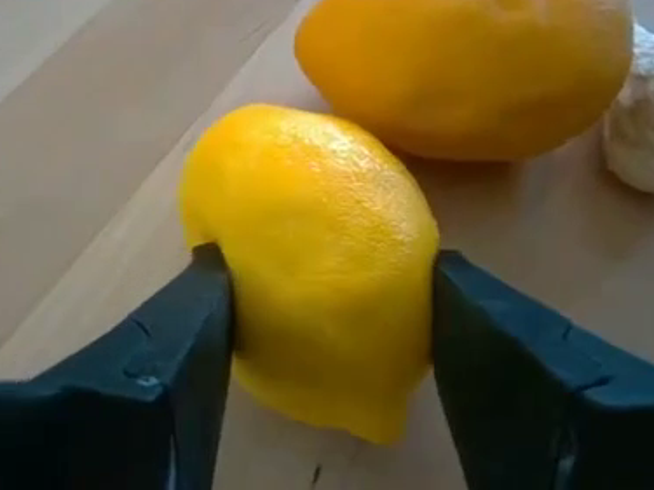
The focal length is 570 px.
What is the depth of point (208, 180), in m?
0.111
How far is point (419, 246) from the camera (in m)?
0.099
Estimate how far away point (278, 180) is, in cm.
10.2
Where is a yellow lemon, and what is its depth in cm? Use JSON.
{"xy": [318, 264], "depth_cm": 9.4}
